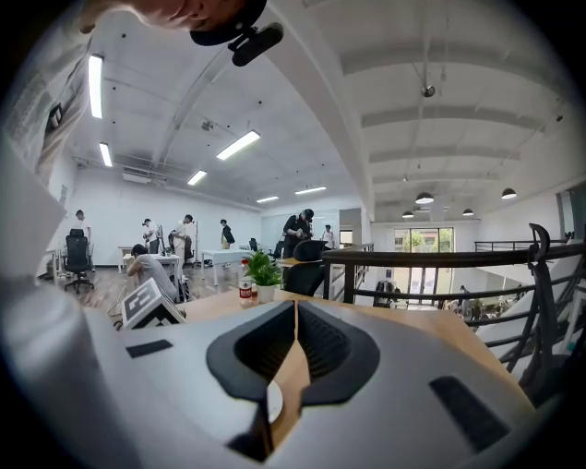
**I need to know if point column 273, row 161 is closer than 2 m to the camera.
A: No
B: Yes**
A: No

**Which is farther out, point column 387, row 126 or point column 321, row 198?
A: point column 387, row 126
B: point column 321, row 198**
B: point column 321, row 198

**In this picture, how far from the camera is point column 192, row 279?
A: 3.29 m
B: 6.95 m**
A: 3.29 m

**I want to know how far point column 195, row 119 is from the camera.
A: 4.11 m
B: 1.29 m
C: 2.31 m**
C: 2.31 m

**What's the camera depth reading for point column 195, row 296?
A: 1.21 m
B: 2.26 m
C: 4.21 m
D: 0.65 m**
B: 2.26 m

**how far away is point column 404, row 131 from the camera in this shot
A: 0.33 m
B: 1.27 m
C: 2.49 m
D: 0.65 m**
C: 2.49 m

